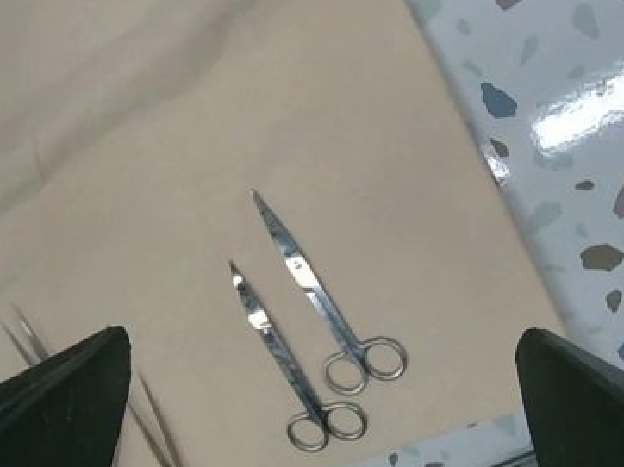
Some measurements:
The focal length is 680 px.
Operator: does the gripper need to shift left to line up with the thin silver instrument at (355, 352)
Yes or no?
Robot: no
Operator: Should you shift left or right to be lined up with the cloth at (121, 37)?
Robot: left
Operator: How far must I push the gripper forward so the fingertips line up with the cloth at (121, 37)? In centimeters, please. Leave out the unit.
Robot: 22.9
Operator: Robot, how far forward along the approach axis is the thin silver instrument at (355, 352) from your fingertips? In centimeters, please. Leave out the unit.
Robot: 13.4
